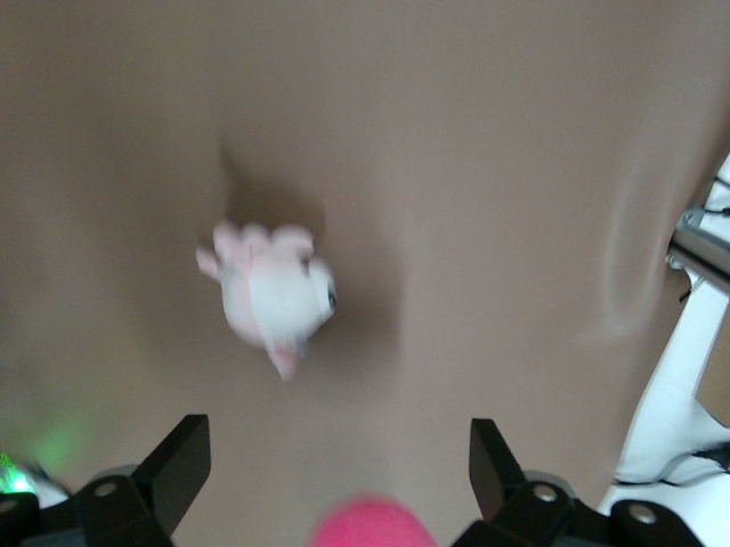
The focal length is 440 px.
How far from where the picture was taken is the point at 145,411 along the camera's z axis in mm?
702

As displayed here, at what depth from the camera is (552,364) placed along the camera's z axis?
0.66 m

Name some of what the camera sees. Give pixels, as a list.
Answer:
- pink toy (372, 523)

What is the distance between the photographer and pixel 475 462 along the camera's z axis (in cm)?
14.7

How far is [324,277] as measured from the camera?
46.8 cm

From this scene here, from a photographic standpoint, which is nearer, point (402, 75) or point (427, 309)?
point (402, 75)

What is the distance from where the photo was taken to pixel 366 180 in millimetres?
530

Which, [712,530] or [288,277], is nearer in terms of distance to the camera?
[288,277]

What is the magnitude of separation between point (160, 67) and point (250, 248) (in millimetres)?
218

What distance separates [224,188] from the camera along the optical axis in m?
0.53

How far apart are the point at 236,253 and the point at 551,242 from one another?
15.44 inches

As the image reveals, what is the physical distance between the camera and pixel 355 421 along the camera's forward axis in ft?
2.33

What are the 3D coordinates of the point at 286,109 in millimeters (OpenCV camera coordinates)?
(-91, -188, 490)

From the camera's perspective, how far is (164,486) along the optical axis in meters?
0.12

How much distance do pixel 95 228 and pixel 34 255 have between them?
0.323 ft

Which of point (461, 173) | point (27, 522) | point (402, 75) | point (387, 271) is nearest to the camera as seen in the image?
point (27, 522)

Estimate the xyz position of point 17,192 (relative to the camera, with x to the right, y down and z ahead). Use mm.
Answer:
(-425, -105, 531)

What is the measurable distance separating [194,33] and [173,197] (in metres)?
0.18
